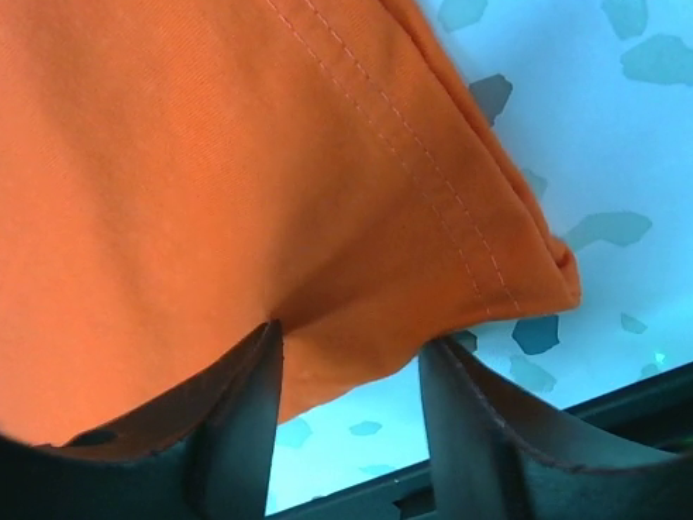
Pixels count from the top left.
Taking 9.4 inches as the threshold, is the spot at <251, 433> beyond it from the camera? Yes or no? no
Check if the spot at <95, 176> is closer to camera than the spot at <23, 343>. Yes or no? yes
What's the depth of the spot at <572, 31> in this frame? 3.9 inches
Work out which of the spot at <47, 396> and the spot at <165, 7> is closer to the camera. the spot at <165, 7>
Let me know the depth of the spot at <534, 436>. 2.9 inches
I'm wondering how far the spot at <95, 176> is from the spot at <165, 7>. 1.9 inches
